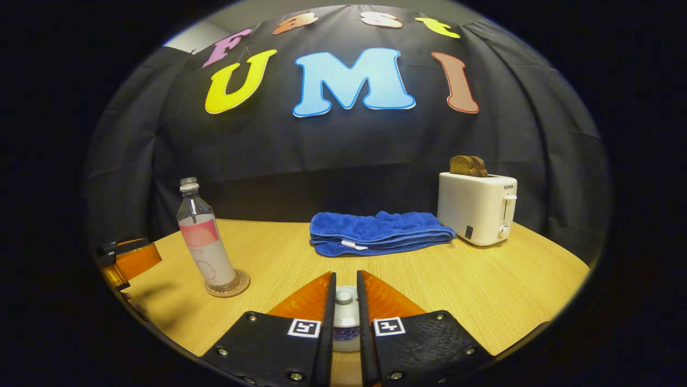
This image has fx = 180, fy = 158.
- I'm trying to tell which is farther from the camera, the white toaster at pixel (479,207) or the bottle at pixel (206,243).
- Comparing the white toaster at pixel (479,207) with the bottle at pixel (206,243), the object at greater depth is the white toaster.
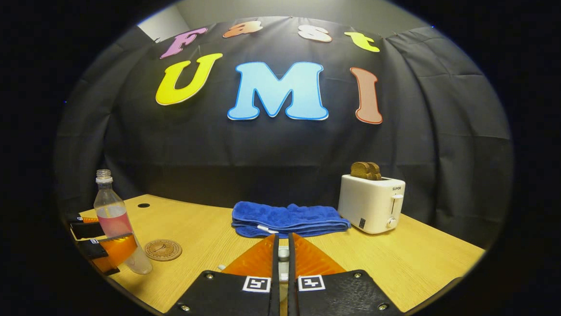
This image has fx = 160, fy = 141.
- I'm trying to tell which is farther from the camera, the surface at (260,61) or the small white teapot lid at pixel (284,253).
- Comparing the surface at (260,61) with the small white teapot lid at pixel (284,253), the object at greater depth is the surface at (260,61).
